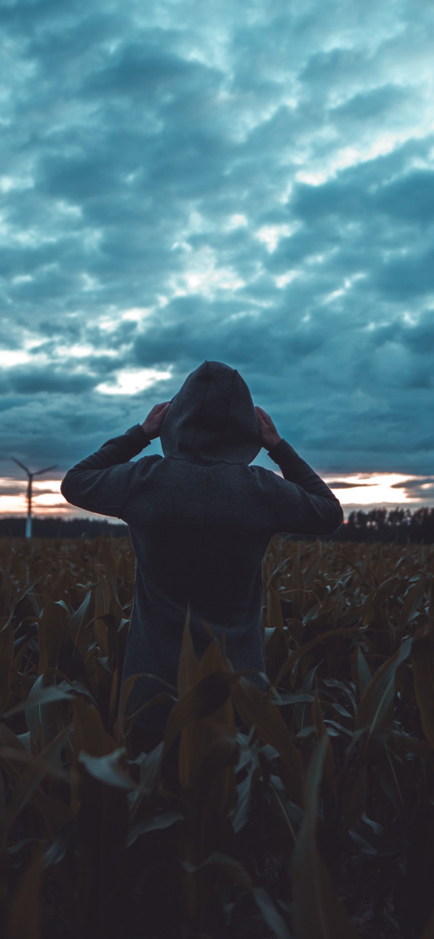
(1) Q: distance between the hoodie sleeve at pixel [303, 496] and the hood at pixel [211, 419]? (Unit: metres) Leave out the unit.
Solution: 0.36
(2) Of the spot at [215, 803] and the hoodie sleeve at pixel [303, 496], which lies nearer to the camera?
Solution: spot at [215, 803]
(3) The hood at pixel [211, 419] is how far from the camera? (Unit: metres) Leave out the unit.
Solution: 1.95
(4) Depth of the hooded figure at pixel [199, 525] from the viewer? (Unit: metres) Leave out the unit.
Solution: 1.88
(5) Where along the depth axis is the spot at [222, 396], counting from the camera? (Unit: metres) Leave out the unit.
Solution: 1.95
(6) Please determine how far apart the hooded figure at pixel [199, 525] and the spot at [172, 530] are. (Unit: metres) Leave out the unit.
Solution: 0.08
